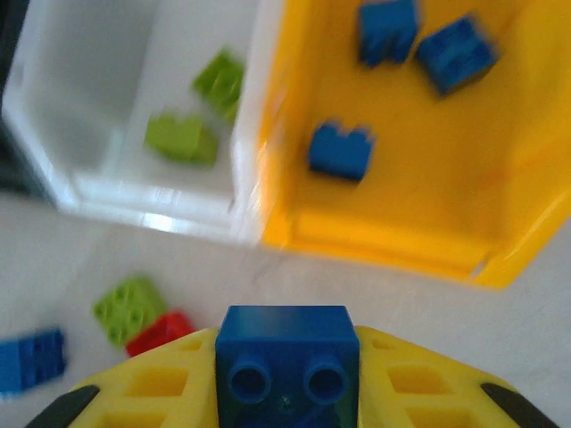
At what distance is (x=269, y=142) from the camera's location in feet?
0.450

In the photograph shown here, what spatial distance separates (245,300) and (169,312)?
5.0cm

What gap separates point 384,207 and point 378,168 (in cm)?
2.3

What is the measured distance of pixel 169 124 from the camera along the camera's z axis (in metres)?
0.195

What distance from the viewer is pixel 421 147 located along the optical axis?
203 millimetres

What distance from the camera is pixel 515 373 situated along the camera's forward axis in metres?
0.187

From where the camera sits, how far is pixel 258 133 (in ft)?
0.455

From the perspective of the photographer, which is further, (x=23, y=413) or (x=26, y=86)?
(x=23, y=413)

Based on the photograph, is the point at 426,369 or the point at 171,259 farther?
the point at 171,259

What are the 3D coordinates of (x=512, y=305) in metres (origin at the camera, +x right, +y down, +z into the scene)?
(0.127, 0.050, 0.191)

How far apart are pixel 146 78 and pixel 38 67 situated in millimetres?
80

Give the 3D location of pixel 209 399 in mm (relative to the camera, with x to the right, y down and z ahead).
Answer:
(-13, 32, 61)

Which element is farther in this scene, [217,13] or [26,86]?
[217,13]

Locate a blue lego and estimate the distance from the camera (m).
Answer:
[285,355], 0.073 m

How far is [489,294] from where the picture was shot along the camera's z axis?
0.633ft

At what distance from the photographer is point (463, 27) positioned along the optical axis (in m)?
0.189

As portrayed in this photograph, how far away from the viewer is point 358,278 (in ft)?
0.669

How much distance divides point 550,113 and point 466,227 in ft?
0.248

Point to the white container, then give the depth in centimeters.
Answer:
(117, 107), 21.1 centimeters

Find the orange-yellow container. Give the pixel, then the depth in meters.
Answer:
(401,205), 0.201 meters
